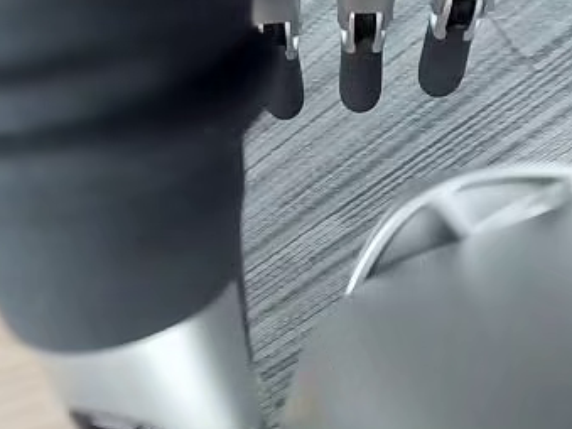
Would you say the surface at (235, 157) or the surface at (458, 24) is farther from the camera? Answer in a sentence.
It would be the surface at (458, 24).

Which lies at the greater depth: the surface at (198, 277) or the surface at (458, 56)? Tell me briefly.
Looks like the surface at (458, 56).

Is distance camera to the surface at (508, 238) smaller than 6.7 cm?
no

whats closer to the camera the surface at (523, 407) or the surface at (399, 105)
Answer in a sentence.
The surface at (523, 407) is nearer the lens.

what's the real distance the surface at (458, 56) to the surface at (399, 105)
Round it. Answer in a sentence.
That's roughly 42 cm.

